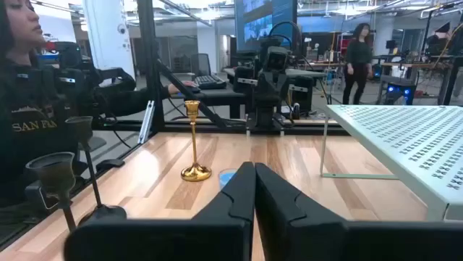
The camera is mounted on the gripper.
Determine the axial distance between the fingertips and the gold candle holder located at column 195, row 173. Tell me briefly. 13.2 inches more.
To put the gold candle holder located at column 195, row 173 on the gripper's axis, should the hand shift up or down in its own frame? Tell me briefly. Shift down.
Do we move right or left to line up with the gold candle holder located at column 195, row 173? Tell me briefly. Left, that's it.
